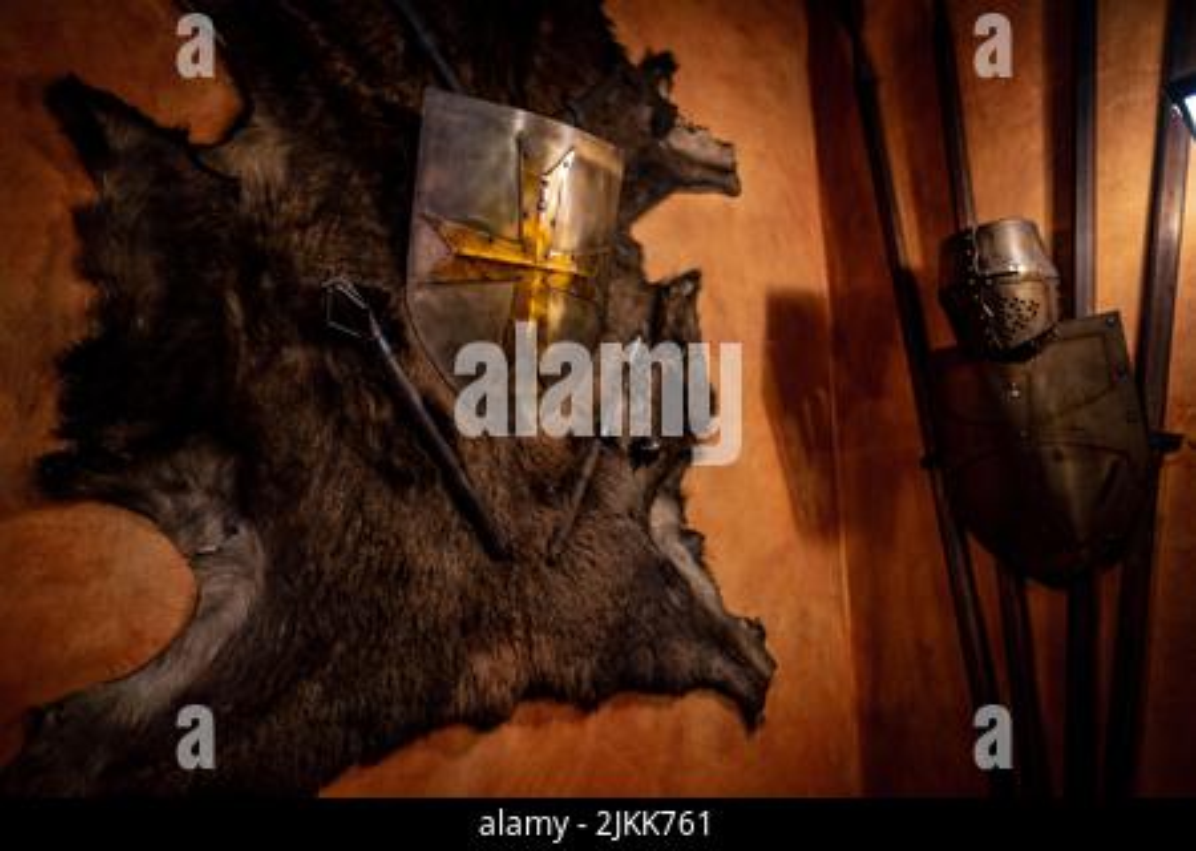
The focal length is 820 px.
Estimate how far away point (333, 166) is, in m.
1.669
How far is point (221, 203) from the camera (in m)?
1.512
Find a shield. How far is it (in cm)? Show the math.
Location: (506, 227)
Opposite edges: (458, 384), (516, 110)
Span in the image = √((516 - 458)² + (384 - 110)²) = 280 px
Real span ≈ 60.0 cm
Distance from the camera = focal length × real span / span in the image = 820 × 60.0 / 280 = 175.7 cm
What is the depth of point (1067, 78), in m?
2.085
